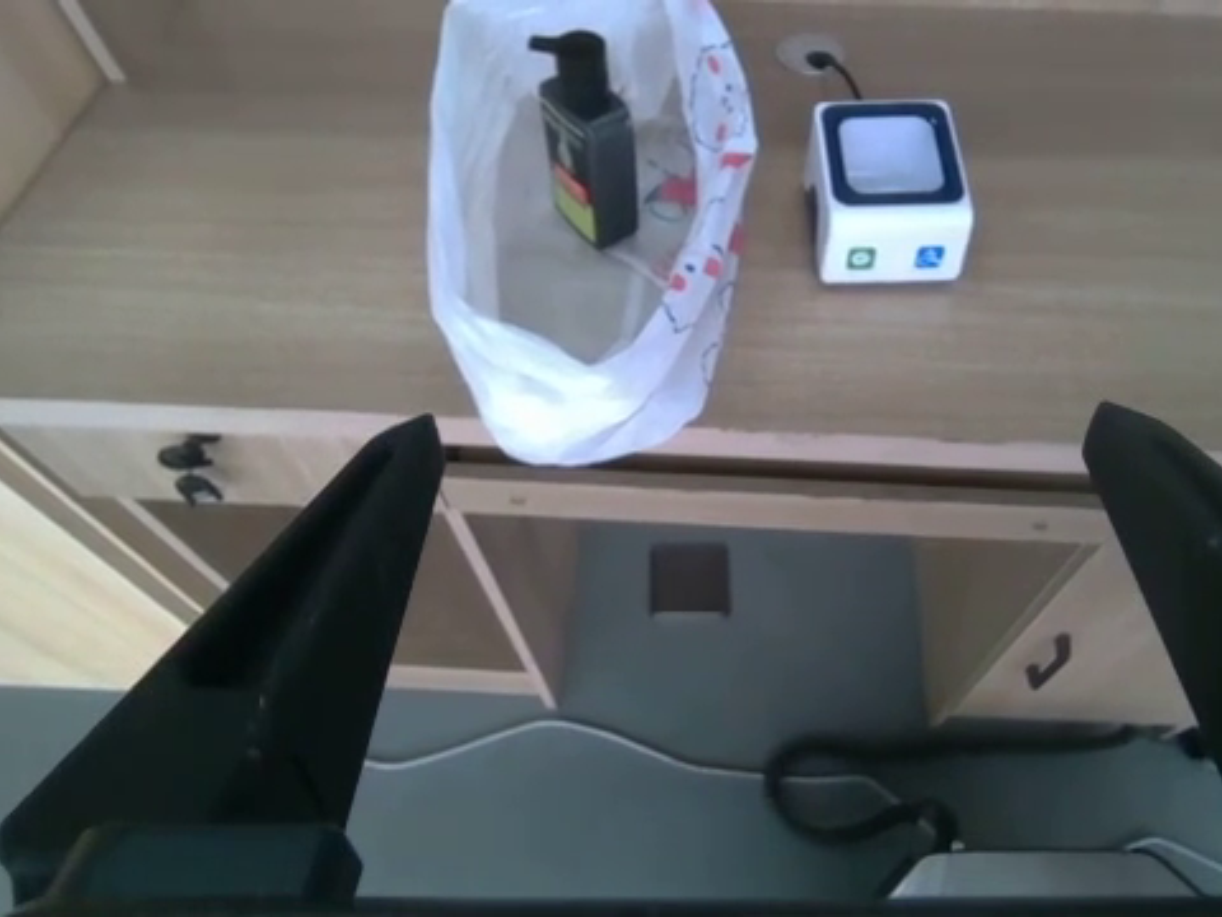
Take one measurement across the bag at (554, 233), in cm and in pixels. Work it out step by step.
Physical span ≈ 17.6 cm
Edges: (428, 233), (739, 233)
Span in the image = 739 − 428 = 311 px
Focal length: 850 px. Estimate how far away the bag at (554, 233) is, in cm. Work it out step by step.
Distance = focal length × physical span / span in the image = 850 × 17.6 / 311 = 48.1 cm
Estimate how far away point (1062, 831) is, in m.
1.042
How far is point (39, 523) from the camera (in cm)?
68.4
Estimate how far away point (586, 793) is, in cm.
106.1
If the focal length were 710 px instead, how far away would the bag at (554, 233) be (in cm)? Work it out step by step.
Distance = focal length × physical span / span in the image = 710 × 17.6 / 311 = 40.2 cm
